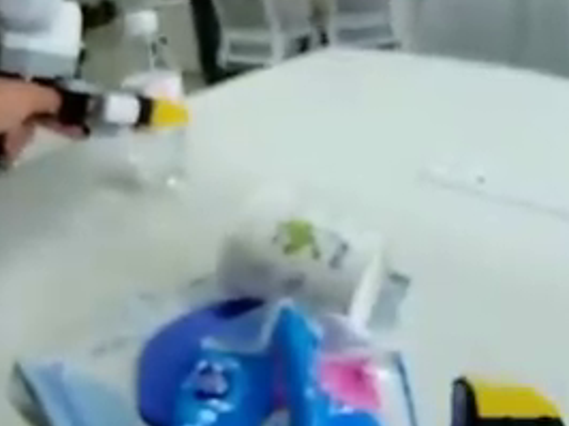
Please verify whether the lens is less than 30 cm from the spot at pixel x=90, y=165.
no
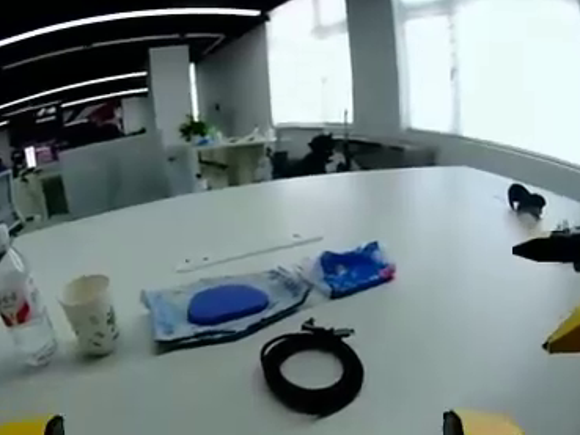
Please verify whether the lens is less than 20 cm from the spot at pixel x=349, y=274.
no
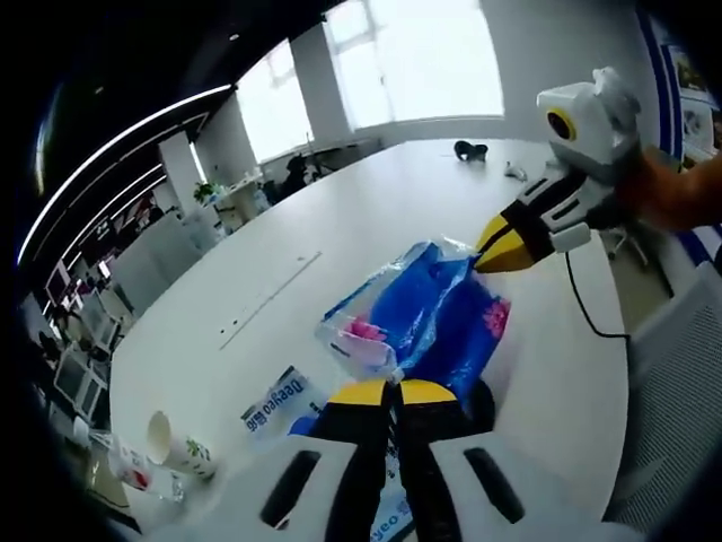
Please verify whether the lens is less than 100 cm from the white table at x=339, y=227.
yes
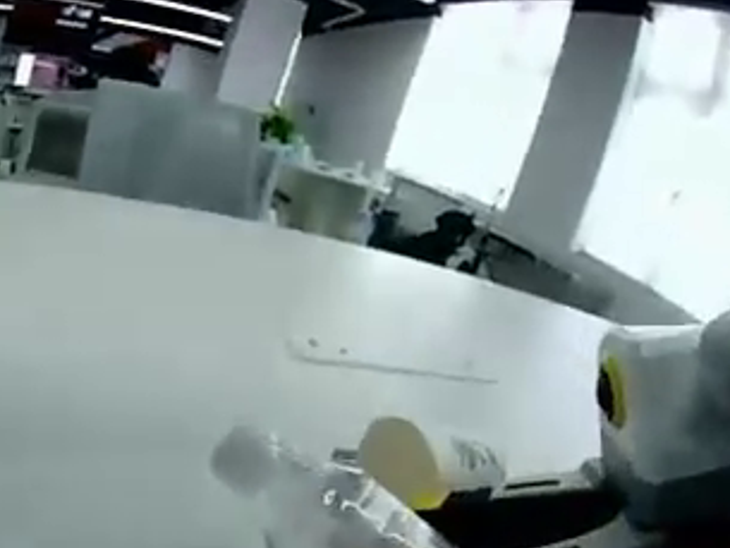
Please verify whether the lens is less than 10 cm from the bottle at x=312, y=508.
no
